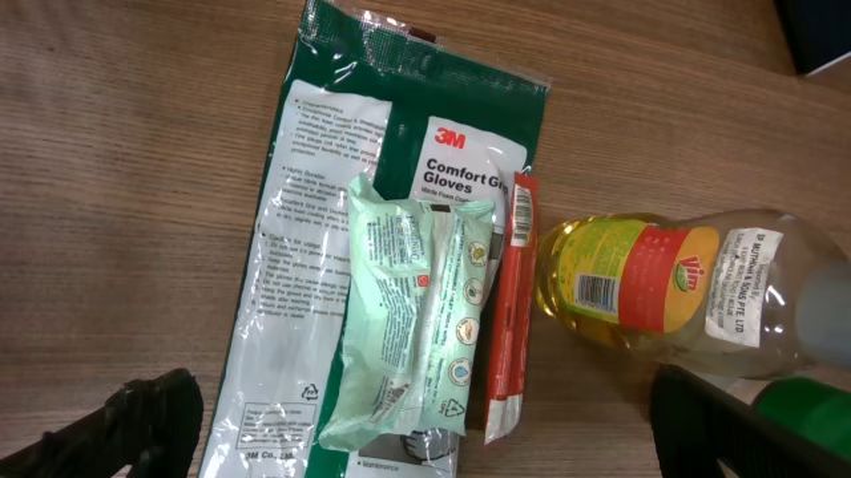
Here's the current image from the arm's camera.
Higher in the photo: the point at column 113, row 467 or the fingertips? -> The fingertips
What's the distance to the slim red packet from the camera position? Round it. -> Roughly 23 centimeters
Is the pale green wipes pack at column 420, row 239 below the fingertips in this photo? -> No
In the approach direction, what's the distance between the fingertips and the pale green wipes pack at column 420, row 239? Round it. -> Roughly 10 centimeters
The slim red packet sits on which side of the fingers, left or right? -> Right
